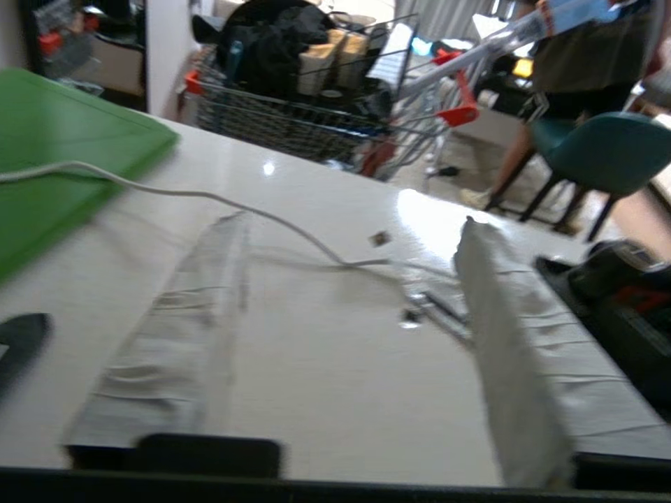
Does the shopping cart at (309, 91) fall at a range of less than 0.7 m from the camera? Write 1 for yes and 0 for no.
0
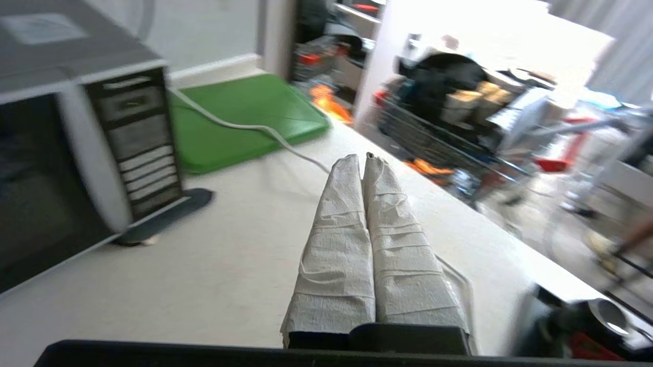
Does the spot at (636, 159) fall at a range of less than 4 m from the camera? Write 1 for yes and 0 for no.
1
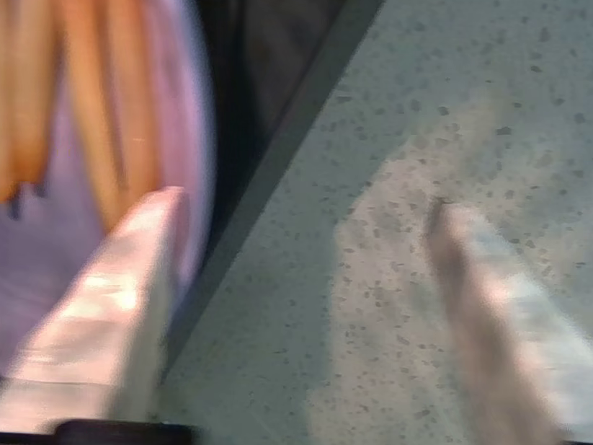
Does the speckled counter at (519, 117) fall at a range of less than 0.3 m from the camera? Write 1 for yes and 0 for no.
1
